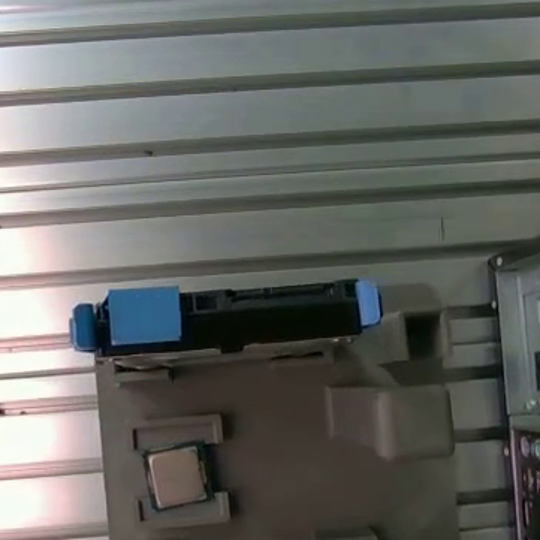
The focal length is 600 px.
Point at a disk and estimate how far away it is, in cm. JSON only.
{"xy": [225, 320], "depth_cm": 22.3}
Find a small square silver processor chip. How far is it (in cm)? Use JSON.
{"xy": [177, 477], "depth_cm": 35.5}
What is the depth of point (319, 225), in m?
0.385
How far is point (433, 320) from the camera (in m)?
0.344
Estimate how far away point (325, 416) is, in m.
0.372
